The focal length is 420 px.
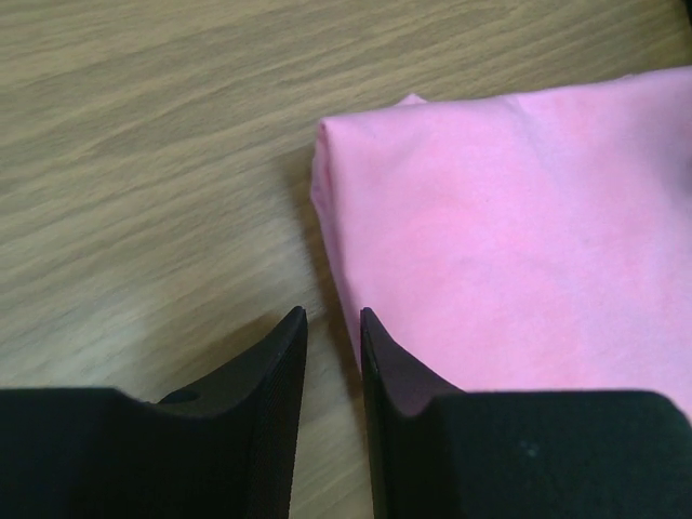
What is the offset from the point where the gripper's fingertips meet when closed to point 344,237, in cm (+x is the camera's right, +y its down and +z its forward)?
(0.4, -2.6, 0.0)

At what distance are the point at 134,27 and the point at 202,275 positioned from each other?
91 millimetres

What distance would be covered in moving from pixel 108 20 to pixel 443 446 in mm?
174

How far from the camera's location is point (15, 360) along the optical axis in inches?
5.12

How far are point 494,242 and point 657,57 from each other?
0.18 metres

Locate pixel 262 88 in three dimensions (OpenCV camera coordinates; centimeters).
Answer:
(-3.4, -6.8, 16.2)

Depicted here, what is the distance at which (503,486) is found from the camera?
29mm

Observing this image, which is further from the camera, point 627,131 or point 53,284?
point 627,131

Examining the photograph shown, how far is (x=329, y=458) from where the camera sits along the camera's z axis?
16.3 centimetres

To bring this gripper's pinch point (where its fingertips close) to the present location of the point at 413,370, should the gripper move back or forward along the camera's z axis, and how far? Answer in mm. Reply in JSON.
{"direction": "back", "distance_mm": 60}

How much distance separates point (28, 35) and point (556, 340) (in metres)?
0.23

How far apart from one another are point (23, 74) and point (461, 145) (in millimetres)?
154

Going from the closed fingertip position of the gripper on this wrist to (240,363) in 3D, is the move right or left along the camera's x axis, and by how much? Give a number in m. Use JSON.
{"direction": "left", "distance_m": 0.018}

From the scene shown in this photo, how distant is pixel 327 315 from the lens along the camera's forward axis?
166 millimetres

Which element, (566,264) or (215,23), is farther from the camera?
(566,264)

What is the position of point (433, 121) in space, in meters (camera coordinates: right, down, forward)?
(0.032, -0.055, 0.161)

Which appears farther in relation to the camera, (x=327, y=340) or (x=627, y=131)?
(x=627, y=131)

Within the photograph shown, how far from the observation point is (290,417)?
4.45 inches

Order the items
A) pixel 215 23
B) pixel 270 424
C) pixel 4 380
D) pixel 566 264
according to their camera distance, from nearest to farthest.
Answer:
pixel 270 424
pixel 4 380
pixel 215 23
pixel 566 264

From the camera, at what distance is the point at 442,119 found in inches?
6.44

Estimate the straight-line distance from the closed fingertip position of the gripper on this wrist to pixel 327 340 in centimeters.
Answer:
2.1

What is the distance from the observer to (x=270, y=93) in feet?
0.54

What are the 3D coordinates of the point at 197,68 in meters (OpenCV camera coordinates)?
(-0.056, -0.072, 0.154)

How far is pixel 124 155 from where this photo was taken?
144 millimetres

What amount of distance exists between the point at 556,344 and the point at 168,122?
180mm

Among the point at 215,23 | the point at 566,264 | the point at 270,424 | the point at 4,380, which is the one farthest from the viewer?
the point at 566,264

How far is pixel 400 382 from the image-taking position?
0.08m
